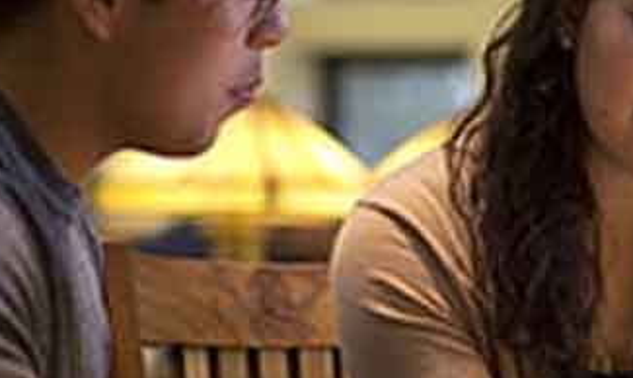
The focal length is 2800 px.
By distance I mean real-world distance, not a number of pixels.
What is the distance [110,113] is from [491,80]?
1.04 meters

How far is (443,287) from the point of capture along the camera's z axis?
2.34 m

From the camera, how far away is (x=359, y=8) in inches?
485

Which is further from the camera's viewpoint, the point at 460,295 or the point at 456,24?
the point at 456,24

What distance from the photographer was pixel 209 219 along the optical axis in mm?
7593

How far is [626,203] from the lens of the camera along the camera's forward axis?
2438 millimetres

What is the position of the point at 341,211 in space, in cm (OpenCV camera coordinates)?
(6, 6, 714)

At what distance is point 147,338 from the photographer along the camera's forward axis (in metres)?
2.25

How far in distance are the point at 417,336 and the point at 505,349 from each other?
0.08 meters

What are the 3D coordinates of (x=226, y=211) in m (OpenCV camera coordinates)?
(-0.23, 0.06, 7.15)

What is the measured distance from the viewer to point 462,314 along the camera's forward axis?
2334 mm

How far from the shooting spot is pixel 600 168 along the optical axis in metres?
2.44

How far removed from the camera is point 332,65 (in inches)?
501

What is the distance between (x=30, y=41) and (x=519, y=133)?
1003mm

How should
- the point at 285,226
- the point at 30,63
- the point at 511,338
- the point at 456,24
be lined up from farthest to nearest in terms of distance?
the point at 456,24 > the point at 285,226 > the point at 511,338 > the point at 30,63

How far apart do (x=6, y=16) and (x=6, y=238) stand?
149 mm

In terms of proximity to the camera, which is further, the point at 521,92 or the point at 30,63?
the point at 521,92

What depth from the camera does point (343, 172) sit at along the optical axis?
22.8 feet

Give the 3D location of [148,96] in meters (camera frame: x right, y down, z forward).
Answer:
(-0.09, -0.05, 1.48)

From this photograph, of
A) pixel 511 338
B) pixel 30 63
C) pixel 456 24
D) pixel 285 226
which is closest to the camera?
pixel 30 63

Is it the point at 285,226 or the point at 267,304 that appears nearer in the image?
the point at 267,304

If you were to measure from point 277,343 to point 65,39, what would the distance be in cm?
92
